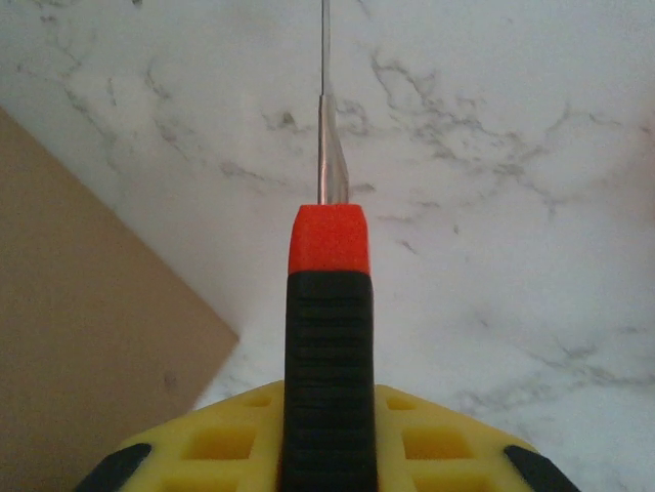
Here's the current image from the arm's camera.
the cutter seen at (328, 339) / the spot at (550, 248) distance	6 inches
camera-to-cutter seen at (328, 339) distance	3 inches
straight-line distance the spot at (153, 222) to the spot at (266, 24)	4 inches
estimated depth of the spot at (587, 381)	8 inches
